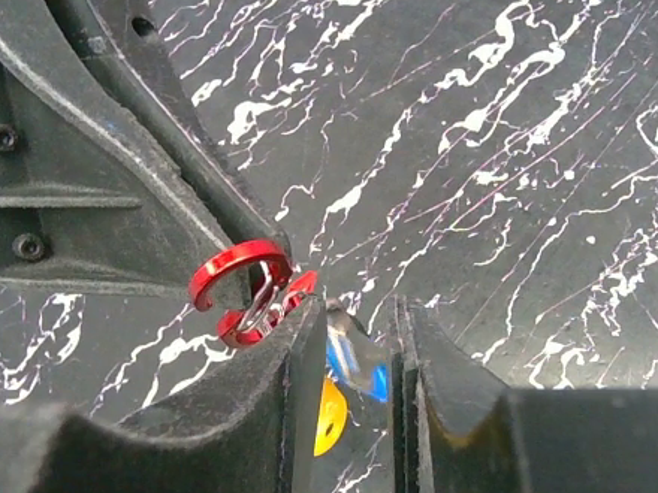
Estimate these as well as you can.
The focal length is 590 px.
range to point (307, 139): 46 centimetres
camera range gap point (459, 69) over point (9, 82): 28 centimetres
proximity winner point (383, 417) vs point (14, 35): point (14, 35)
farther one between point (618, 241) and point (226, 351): point (226, 351)
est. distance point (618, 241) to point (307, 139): 24 centimetres
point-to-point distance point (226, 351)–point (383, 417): 12 centimetres
